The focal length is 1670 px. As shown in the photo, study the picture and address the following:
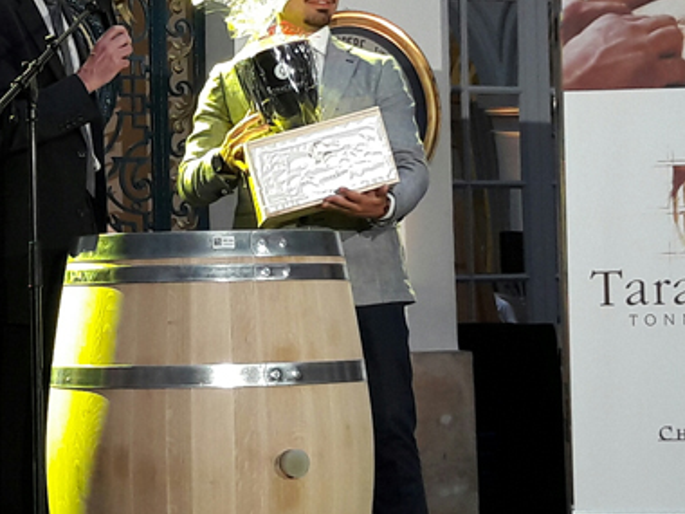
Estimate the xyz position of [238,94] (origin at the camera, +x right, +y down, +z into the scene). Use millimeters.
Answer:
(-223, -349, 3589)

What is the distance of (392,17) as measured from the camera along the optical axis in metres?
5.48

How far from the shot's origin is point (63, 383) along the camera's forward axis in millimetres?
2750

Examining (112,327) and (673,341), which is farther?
(673,341)

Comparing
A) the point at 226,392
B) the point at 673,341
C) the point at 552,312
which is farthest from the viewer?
the point at 552,312

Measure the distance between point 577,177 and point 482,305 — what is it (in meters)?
3.06

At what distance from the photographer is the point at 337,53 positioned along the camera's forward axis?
358 cm

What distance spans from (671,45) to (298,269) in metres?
2.93

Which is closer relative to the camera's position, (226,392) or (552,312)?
(226,392)

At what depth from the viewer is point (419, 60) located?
18.0ft

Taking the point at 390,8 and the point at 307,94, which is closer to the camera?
the point at 307,94

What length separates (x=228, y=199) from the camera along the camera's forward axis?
5.38 metres

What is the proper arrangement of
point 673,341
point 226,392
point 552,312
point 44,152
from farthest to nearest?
point 552,312 → point 673,341 → point 44,152 → point 226,392

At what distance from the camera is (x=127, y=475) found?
262 centimetres

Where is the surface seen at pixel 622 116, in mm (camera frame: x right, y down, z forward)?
(880, -443, 5304)

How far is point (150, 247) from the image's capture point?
2.66 metres

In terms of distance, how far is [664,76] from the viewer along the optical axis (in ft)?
17.4

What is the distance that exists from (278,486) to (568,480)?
2898mm

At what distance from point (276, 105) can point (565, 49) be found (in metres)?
2.19

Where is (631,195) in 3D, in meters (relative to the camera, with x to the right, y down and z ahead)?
(0.90, -0.19, 5.29)

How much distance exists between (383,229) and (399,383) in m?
0.32

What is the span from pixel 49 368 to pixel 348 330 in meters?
0.65

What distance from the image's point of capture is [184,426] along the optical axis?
2.60m
